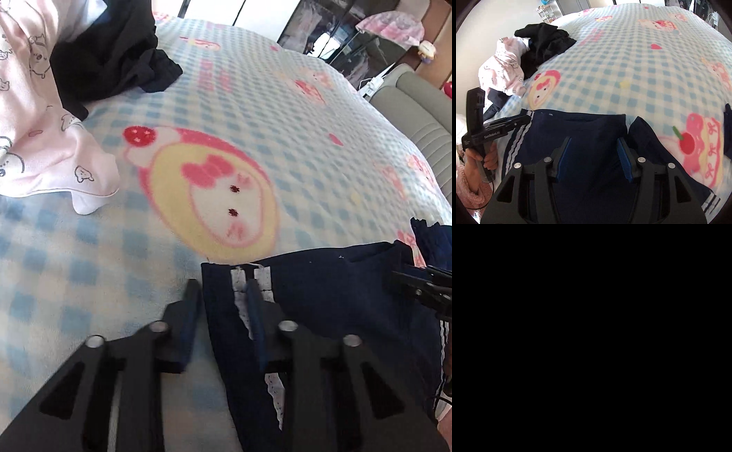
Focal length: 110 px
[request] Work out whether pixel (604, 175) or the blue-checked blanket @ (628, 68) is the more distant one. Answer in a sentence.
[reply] Depth comparison of pixel (604, 175) and the blue-checked blanket @ (628, 68): the farther is the blue-checked blanket @ (628, 68).
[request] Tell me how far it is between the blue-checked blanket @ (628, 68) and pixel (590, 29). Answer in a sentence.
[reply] As the crow flies, the blue-checked blanket @ (628, 68) to pixel (590, 29) is 14.7 inches.
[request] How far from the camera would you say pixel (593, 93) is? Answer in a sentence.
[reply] The estimated depth of pixel (593, 93) from the camera is 7.2 inches.
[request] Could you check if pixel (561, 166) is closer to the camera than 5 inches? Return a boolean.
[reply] true
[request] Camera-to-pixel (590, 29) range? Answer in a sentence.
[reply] From where the picture was taken, pixel (590, 29) is about 15.4 inches away.
